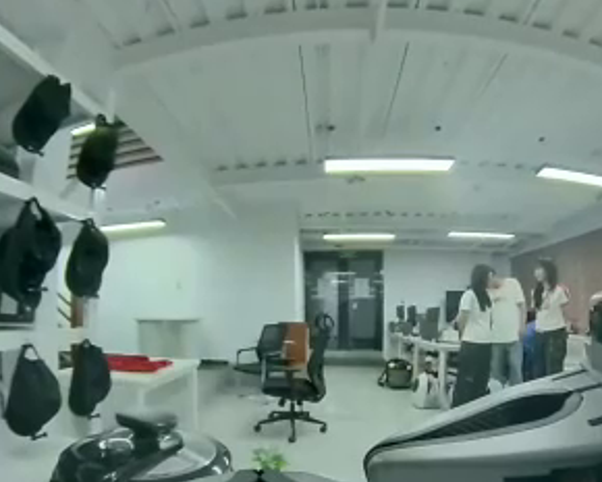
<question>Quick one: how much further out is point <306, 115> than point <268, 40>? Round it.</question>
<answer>It's 111 cm deeper.</answer>
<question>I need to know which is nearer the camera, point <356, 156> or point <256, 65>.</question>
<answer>Point <256, 65>, it seems.</answer>
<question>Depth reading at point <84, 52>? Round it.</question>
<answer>Depth: 160 cm.</answer>
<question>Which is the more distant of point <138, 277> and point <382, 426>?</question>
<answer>Point <138, 277> lies farther out.</answer>
